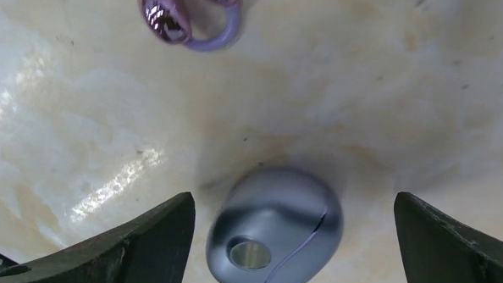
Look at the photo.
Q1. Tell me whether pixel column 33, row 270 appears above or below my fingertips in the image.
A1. below

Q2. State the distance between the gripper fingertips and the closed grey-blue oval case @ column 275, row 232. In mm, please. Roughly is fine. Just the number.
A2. 20

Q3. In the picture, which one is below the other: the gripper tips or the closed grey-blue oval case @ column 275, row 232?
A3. the closed grey-blue oval case @ column 275, row 232

